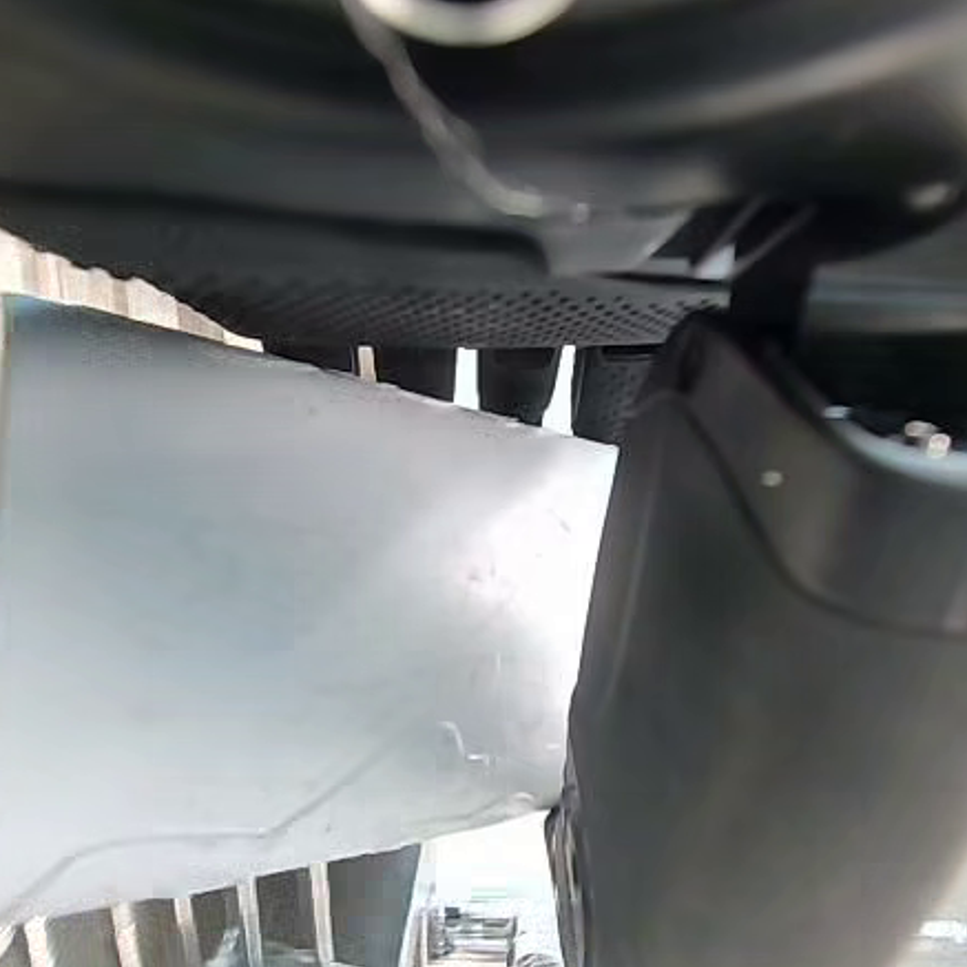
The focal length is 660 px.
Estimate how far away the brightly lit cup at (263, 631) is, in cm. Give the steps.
True size: about 5.7 cm
Endpoints: (220, 885), (308, 372)
Size in the image = sqrt((308 - 220)^2 + (885 - 372)^2) = 520 px
Distance = focal length * true size / size in the image = 660 * 5.7 / 520 = 7.2 cm
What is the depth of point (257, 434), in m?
0.07
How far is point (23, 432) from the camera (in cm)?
6.2
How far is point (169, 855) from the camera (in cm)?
6.9
